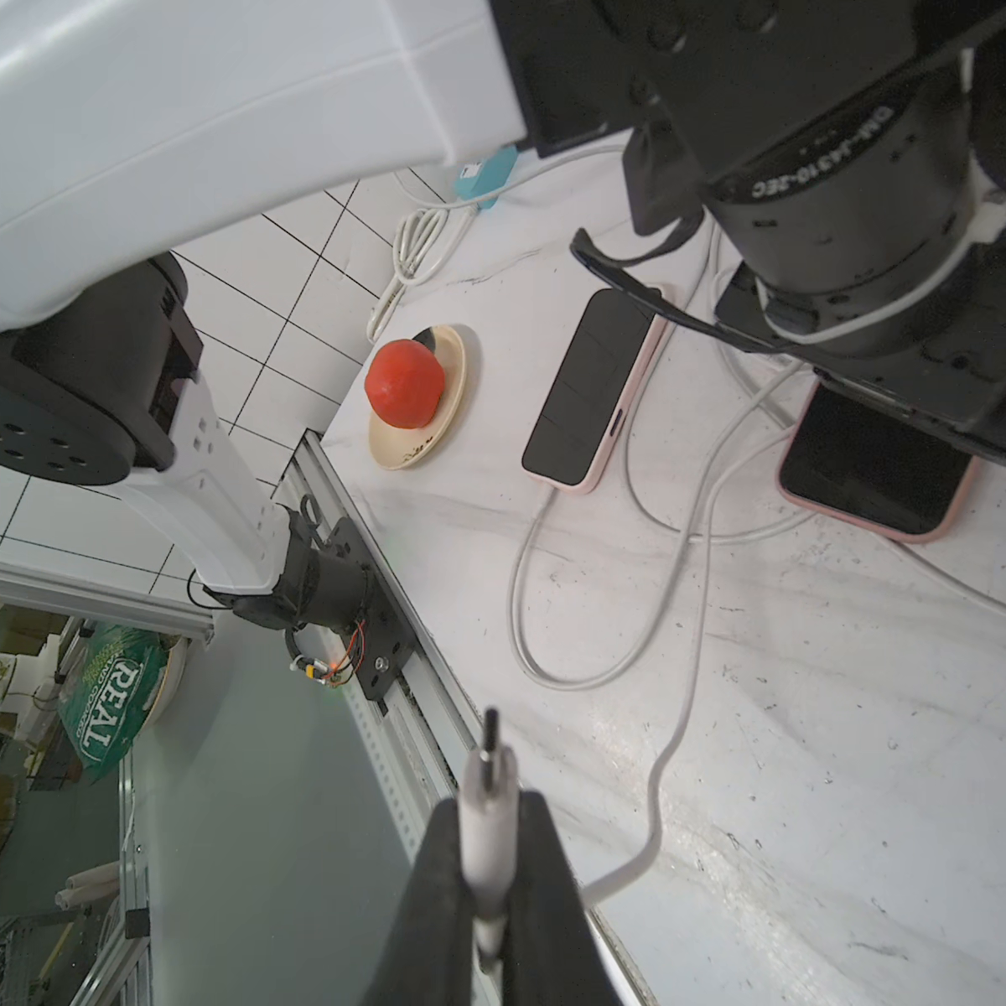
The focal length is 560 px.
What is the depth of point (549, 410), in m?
0.45
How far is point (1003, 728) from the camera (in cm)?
22.0
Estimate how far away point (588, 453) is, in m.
0.41
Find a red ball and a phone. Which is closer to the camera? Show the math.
Red ball: at (407, 371), depth ≈ 53.8 cm
Phone: at (619, 333), depth ≈ 42.2 cm
Comparison: 42.2 < 53.8
Closer to the camera: phone
